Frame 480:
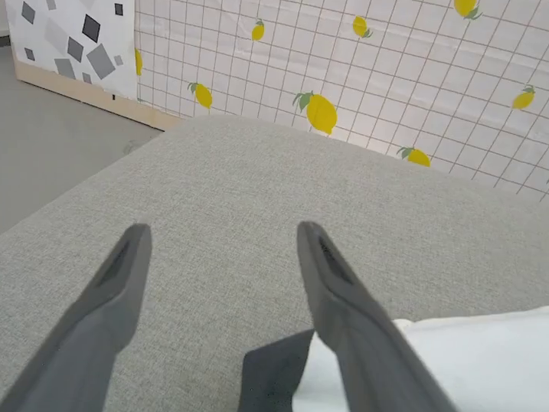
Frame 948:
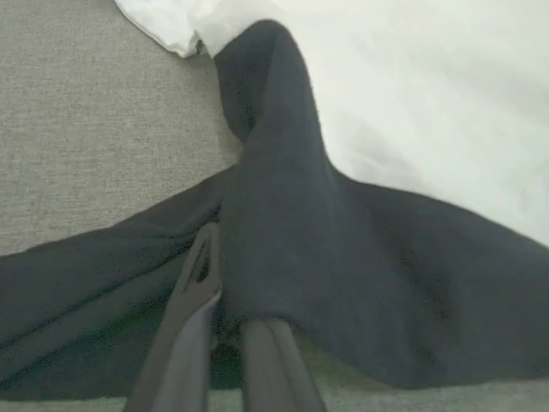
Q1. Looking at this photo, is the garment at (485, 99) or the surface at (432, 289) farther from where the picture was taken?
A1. the garment at (485, 99)

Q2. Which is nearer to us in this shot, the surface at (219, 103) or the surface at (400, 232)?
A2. the surface at (400, 232)

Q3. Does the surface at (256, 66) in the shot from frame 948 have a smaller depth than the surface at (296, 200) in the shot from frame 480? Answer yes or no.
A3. yes

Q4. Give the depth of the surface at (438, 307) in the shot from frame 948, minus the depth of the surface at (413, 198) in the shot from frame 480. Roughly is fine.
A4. -24cm

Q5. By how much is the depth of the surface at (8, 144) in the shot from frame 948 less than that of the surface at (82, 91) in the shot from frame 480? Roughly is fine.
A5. 100cm

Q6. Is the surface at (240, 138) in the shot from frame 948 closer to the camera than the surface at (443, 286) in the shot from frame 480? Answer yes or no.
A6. yes

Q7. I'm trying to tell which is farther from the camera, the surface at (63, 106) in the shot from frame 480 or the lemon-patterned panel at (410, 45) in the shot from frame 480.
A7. the surface at (63, 106) in the shot from frame 480

